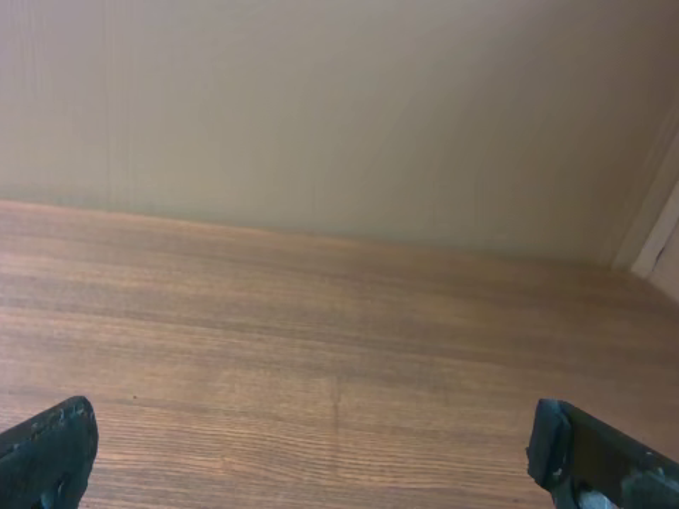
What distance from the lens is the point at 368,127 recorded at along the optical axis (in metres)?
0.588

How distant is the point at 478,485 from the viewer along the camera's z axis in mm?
305

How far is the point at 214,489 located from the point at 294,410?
8.3 cm

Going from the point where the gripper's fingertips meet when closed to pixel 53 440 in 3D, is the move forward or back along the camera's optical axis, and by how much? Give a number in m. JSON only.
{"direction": "back", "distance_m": 0.018}

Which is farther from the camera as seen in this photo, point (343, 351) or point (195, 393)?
point (343, 351)

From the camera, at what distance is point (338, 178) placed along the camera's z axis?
0.614m

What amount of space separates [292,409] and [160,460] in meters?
0.097

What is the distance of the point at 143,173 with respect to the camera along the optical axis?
0.586 m

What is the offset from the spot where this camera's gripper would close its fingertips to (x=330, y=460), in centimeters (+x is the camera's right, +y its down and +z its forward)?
(-0.2, 10.2, 20.8)

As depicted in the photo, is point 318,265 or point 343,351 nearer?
point 343,351

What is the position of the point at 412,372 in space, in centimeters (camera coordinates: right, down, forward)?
(6.2, 10.2, 39.9)

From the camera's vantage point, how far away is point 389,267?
0.574 metres

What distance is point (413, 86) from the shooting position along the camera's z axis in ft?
1.876

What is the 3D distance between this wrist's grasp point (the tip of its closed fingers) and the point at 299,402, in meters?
0.264

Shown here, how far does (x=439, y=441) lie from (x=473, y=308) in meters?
0.211

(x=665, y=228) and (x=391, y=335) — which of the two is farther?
(x=665, y=228)

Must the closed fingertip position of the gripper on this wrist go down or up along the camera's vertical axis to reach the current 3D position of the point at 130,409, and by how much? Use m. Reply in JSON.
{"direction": "down", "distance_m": 0.073}

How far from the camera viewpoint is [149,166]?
583 millimetres

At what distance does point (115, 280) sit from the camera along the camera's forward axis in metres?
0.450

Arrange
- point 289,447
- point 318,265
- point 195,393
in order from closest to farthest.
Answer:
point 289,447 < point 195,393 < point 318,265

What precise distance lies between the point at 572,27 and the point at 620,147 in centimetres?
17.7

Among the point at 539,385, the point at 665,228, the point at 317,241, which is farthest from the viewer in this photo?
the point at 665,228

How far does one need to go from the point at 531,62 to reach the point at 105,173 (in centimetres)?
55.6

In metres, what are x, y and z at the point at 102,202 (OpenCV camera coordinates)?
(-0.317, -0.069, 0.598)

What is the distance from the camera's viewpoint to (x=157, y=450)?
28.7cm

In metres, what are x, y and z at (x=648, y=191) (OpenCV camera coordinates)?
(0.434, -0.088, 0.657)

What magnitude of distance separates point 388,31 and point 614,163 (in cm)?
35.9
